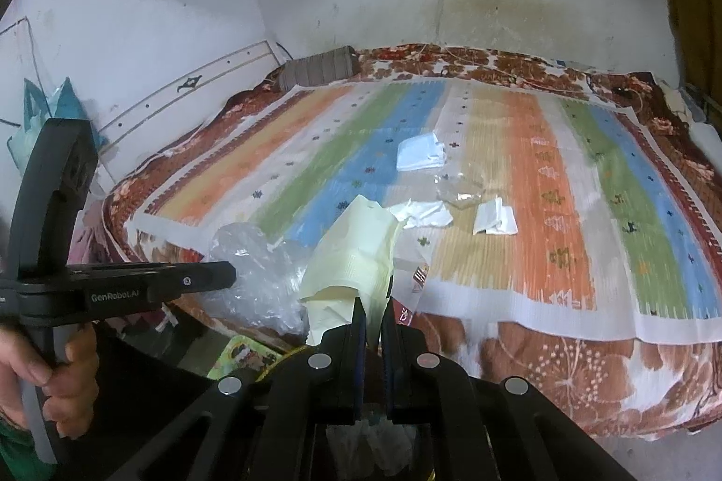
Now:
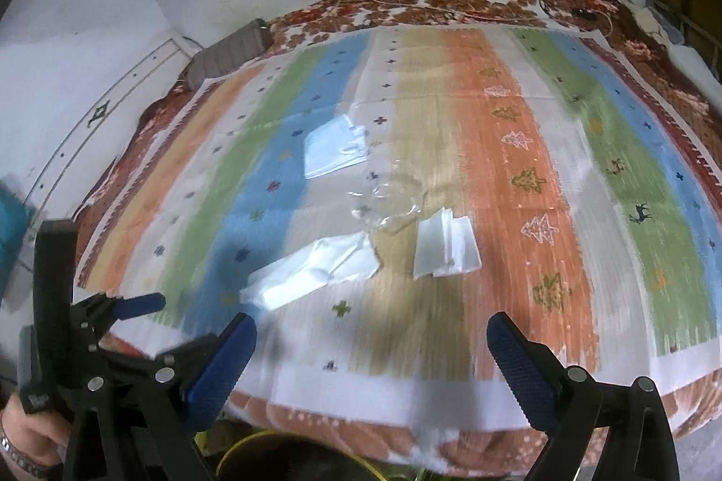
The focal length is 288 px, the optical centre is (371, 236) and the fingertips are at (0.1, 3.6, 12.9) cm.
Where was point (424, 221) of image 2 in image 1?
[482, 204]
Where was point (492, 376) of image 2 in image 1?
[522, 292]
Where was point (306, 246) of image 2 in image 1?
[401, 203]
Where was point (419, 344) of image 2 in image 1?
[475, 268]
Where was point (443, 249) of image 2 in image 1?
[495, 216]
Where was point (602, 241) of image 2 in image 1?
[600, 239]
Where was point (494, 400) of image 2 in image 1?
[524, 306]
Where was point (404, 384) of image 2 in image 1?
[463, 288]
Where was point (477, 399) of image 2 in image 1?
[513, 303]
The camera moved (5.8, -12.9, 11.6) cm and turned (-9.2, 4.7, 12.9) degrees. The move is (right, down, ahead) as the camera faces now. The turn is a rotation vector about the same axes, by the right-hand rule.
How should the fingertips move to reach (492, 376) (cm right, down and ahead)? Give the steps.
Match in image 1: (522, 292)
Lens distortion: too large to triangulate
Depth by eye ≈ 19.0 cm
Right of the camera ≈ 9.4 cm
Down from the camera ≈ 10.9 cm
Offset = (right, down, depth) - fingertips = (9.4, 10.9, 19.0) - (0.1, 3.6, 12.9) = (9.3, 7.3, 6.1) cm
Is that point where the fingertips would close? no
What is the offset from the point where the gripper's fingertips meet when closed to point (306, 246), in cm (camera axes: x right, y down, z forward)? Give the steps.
Match in image 1: (401, 203)
Lens distortion: small
Without the rotation = (401, 203) rotated by (9.2, -4.7, -12.9) degrees = (364, 152)
Shift in y = 152 - 246 = -94 px
Pixels from centre = 152 - 236 = -84 px
Depth = (focal length * move down - pixels from centre * move ahead) / shift = (288 * (-12.9) - (-84) * 11.6) / (-94) = (-3715.2 - (-974.4)) / (-94) = -2740.8 / (-94) = 29.2 cm
Right of the camera = (x - centre x) * depth / focal length = (306 - 371) * 29.2 / 288 = -6.6 cm
Down from the camera = (y - centre y) * depth / focal length = (246 - 236) * 29.2 / 288 = 1.0 cm
Offset = (right, down, depth) - fingertips = (-6.6, 1.0, 29.2) - (0.1, 3.6, 12.9) = (-6.7, -2.6, 16.3) cm
Is that point where the fingertips would close? no
